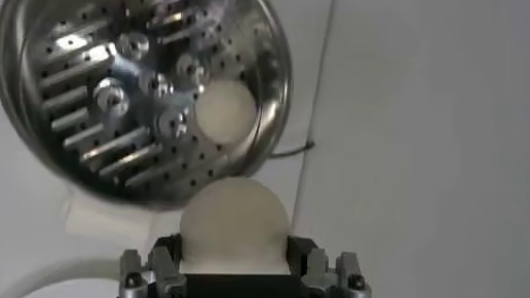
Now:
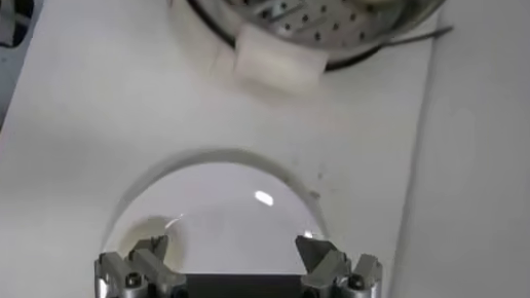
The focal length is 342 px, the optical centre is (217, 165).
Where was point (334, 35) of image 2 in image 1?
[184, 173]
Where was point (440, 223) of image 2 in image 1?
out of view
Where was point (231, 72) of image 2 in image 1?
hidden
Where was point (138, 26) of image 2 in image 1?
[12, 136]
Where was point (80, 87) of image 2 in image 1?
out of view
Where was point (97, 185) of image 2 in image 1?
out of view
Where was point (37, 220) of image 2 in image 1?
out of view
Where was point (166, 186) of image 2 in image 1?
out of view
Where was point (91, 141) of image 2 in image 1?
out of view
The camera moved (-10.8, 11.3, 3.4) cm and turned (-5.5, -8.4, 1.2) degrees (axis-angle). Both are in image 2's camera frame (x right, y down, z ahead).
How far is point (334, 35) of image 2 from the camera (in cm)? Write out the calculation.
Same point in image 1: (184, 173)
Lens distortion: small
With the camera's turn undone = (184, 173) rotated by (5.5, 8.4, -1.2) degrees = (234, 140)
Parallax in y = 140 - 35 = 105 px
Pixels from centre = 140 - 165 = -25 px
Depth = (focal length * move down - pixels from centre * move ahead) / parallax = (342 * 11.3 - (-25) * 3.4) / 105 = (3864.6 - (-85)) / 105 = 3949.6 / 105 = 37.6 cm
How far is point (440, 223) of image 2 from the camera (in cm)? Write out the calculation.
Same point in image 1: out of view, so can't triangulate
Estimated depth ~ 48.2 cm
